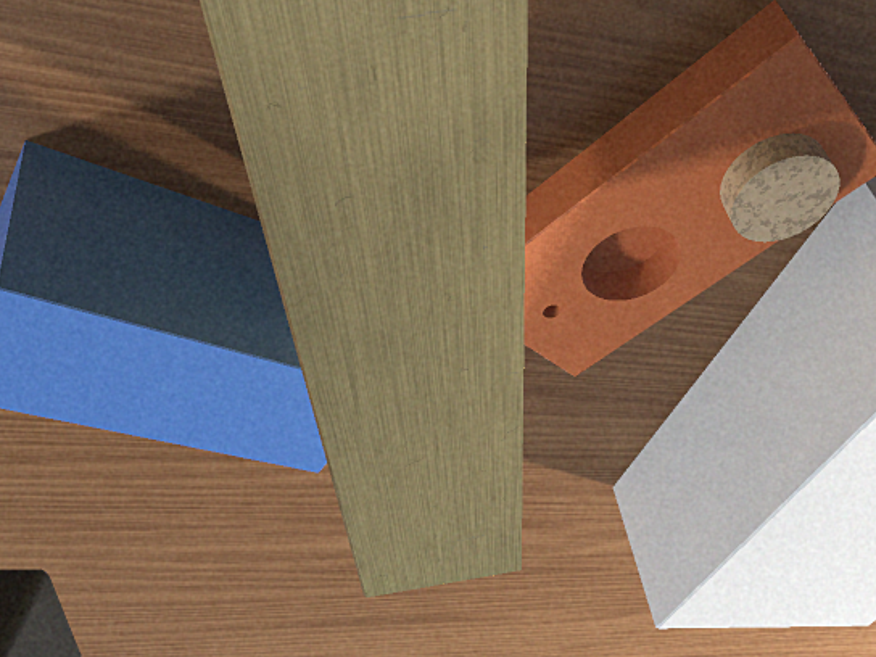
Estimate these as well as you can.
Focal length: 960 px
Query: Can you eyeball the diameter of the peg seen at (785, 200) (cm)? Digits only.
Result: 3
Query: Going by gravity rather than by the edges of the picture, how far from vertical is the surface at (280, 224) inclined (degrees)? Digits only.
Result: 90
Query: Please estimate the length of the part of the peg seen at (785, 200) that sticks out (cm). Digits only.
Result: 1
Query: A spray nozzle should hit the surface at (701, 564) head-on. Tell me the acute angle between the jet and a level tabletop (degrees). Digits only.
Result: 0
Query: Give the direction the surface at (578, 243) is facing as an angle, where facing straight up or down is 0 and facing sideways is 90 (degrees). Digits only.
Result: 0
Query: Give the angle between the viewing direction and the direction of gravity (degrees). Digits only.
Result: 49
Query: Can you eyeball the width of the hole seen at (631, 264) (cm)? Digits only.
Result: 3
